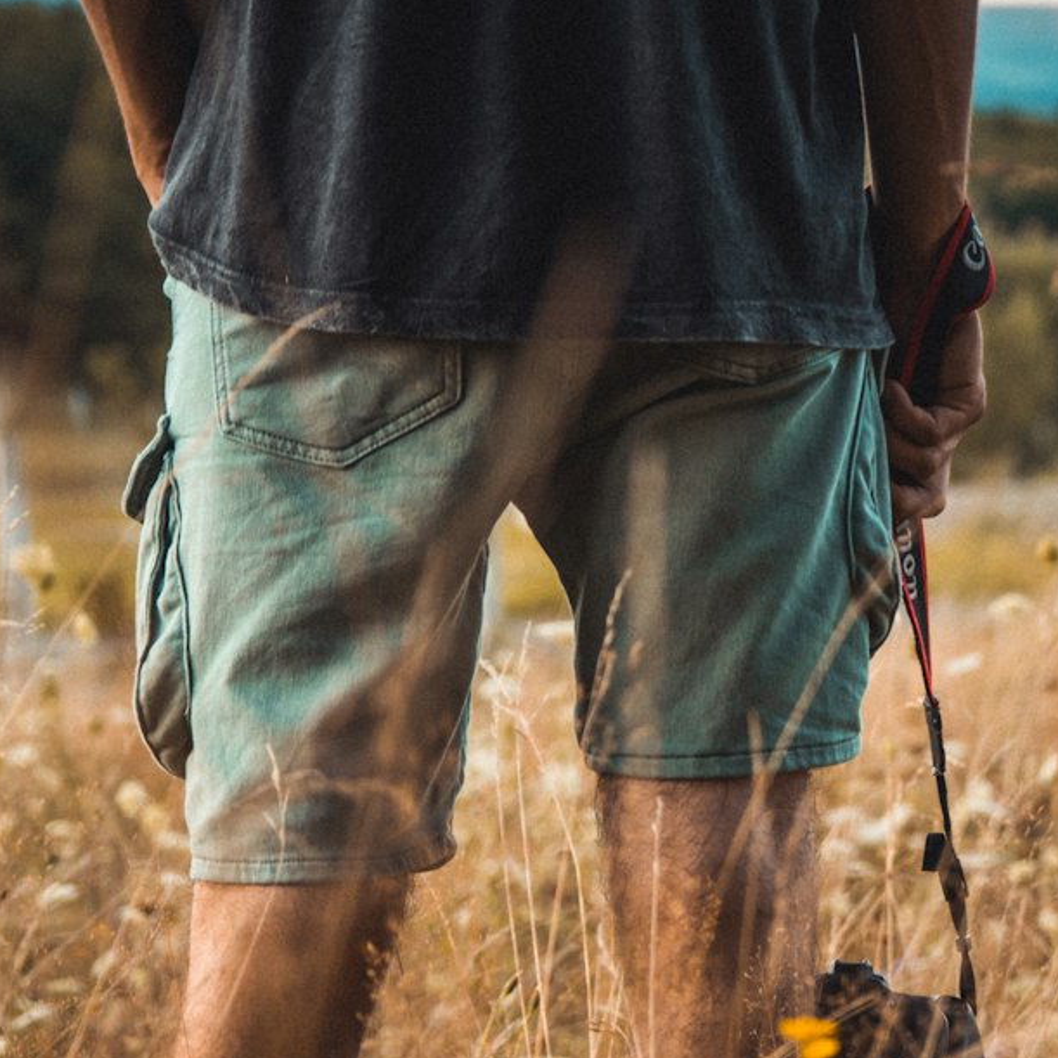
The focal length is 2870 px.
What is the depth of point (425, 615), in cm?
147.1
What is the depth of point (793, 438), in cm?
153.1
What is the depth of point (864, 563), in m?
1.586
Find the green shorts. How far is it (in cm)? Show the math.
Position in the image: (397, 567)
Opposite edges: (137, 619), (883, 515)
Apparent span = sqrt((883 - 137)^2 + (619 - 515)^2) = 753 px
Actual span: about 39.4 cm
Distance from the camera = focal length * actual span / apparent span = 2870 * 39.4 / 753 = 150.2 cm
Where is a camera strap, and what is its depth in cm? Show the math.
Position in the image: (909, 541)
Opposite edges: (965, 206), (965, 1001)
Apparent span = 1001 - 206 = 795 px
Actual span: about 46.6 cm
Distance from the camera = focal length * actual span / apparent span = 2870 * 46.6 / 795 = 168.2 cm
